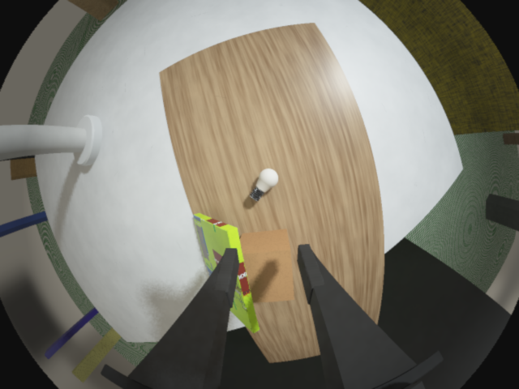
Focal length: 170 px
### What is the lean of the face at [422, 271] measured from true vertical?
0°

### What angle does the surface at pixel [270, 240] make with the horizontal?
90°

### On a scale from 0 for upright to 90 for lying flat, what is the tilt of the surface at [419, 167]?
90°

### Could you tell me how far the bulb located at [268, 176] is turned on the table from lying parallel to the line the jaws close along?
50°

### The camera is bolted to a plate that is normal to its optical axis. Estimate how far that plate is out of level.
10°

